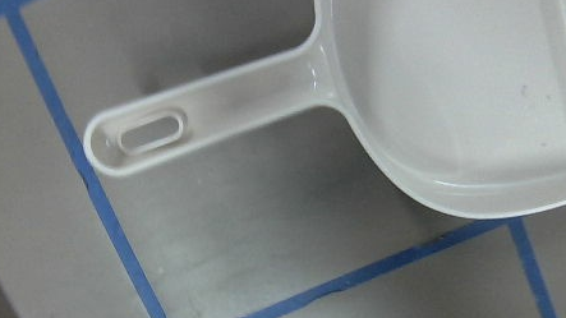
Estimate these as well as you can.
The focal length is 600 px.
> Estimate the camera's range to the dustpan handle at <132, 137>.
30.4 cm.
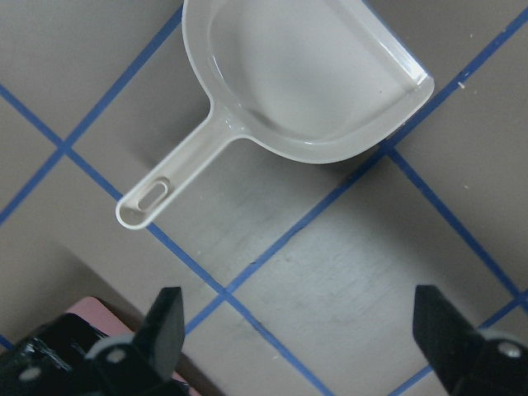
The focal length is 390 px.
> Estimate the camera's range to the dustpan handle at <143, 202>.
34.7 cm.
